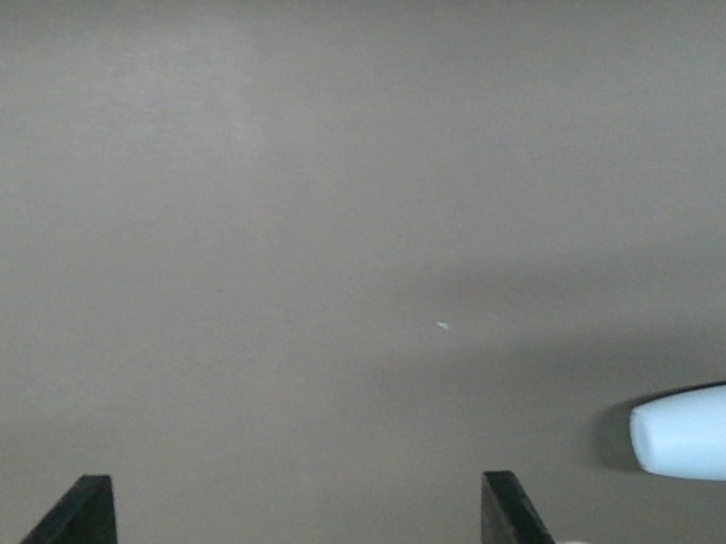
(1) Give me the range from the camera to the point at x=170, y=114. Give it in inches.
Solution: About 20.0 in.
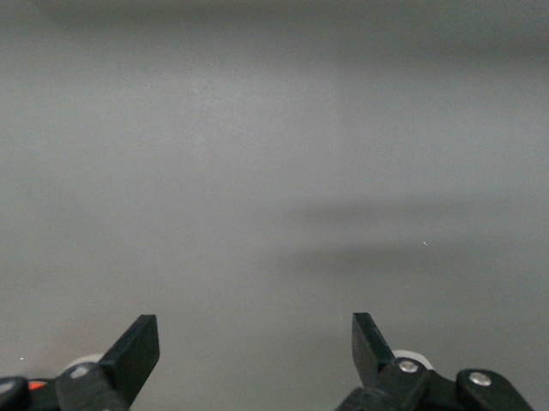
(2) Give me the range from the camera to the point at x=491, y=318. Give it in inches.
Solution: About 21.8 in.
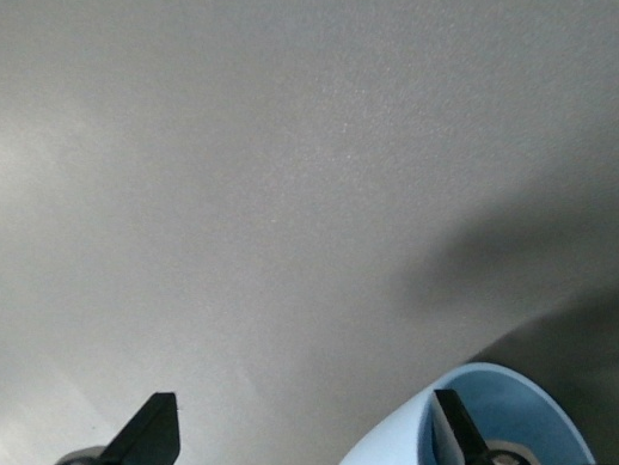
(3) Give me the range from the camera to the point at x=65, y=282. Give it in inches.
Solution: About 14.7 in.
